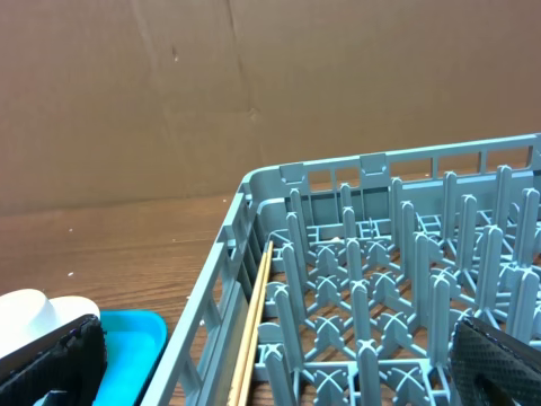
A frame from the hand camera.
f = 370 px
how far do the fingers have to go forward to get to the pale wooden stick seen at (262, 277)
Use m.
Looks like 0.229 m.
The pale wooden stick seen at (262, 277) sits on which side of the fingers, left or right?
Hmm, left.
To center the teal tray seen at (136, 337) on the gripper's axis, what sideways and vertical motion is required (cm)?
Aligning the claw with the teal tray seen at (136, 337) in the gripper's frame takes 14.3 cm to the left and 20.6 cm down.
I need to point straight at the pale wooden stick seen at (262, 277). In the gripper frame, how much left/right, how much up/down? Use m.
Go 0.017 m to the left and 0.150 m down.
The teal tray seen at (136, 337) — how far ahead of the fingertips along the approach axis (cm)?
20.4 cm from the fingertips.
